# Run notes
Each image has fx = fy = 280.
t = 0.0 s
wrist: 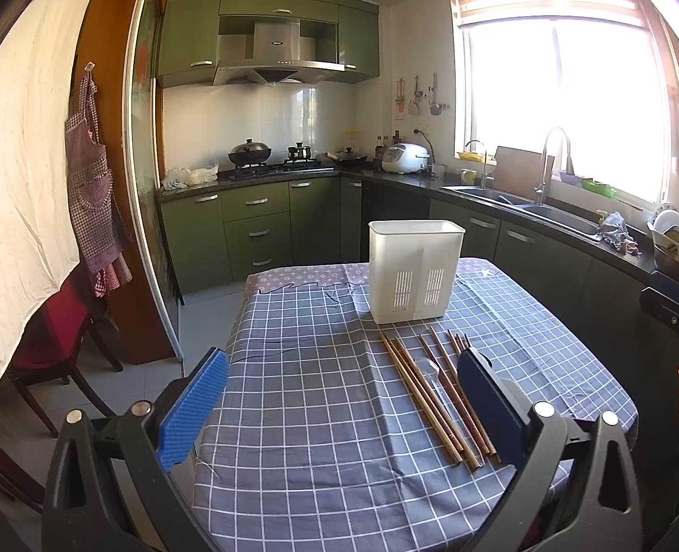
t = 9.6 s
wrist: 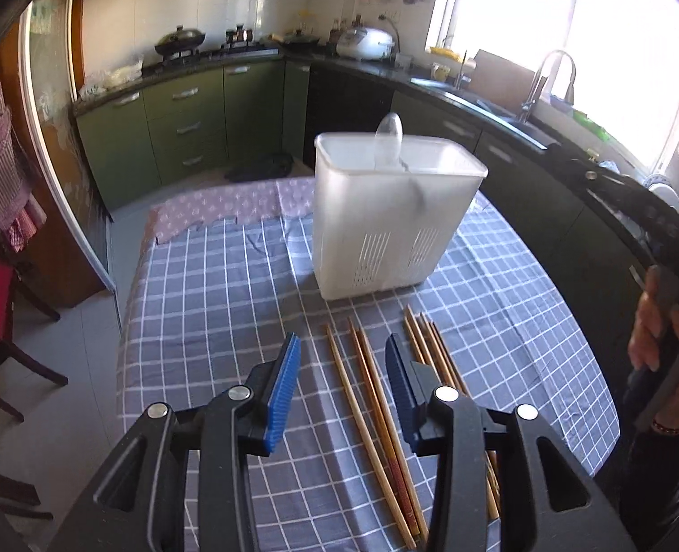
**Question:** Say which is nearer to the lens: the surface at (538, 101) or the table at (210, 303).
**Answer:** The table at (210, 303)

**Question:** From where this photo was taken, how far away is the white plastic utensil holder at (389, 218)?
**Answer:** 214 mm

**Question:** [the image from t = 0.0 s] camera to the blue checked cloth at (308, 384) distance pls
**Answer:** 337 mm

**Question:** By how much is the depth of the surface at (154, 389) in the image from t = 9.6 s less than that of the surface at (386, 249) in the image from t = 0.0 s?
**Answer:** 178 mm

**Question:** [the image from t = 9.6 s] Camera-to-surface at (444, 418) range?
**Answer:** 68 mm

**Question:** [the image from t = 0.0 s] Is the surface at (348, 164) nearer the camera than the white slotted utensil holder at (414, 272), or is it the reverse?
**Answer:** The white slotted utensil holder at (414, 272)

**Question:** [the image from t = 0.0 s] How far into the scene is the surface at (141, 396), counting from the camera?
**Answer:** 1017 mm

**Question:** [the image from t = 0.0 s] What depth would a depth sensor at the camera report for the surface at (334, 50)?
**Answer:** 1658 mm

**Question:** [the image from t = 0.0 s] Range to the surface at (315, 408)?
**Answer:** 303 mm

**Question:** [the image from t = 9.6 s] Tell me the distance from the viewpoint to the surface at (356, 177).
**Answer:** 173 mm

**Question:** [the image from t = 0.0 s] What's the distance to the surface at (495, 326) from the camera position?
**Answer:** 426 mm

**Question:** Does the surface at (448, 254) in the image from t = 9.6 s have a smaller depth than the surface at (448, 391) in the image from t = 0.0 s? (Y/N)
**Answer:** N

